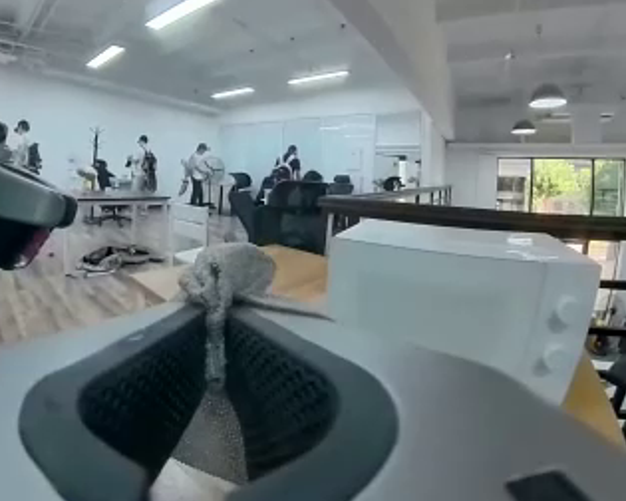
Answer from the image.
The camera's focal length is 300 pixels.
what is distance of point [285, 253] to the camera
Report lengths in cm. 141 cm or so.
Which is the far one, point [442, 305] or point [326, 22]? It would be point [326, 22].
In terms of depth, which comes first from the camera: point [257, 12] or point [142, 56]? Point [257, 12] is closer to the camera.
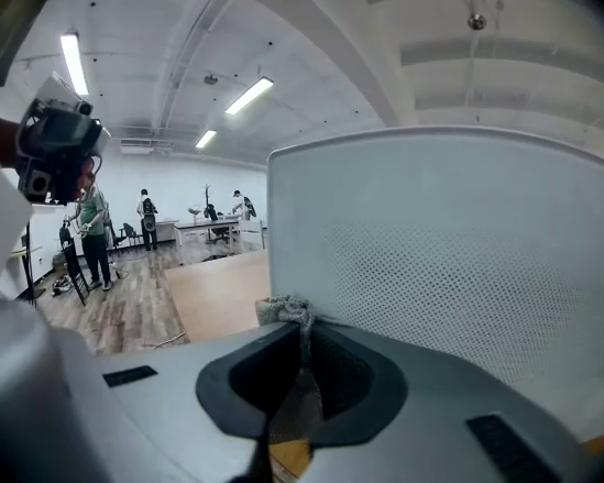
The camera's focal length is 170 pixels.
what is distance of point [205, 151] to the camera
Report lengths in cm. 482 cm or so.
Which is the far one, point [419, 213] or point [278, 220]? It would be point [278, 220].
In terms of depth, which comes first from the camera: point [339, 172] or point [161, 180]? Point [339, 172] is closer to the camera.
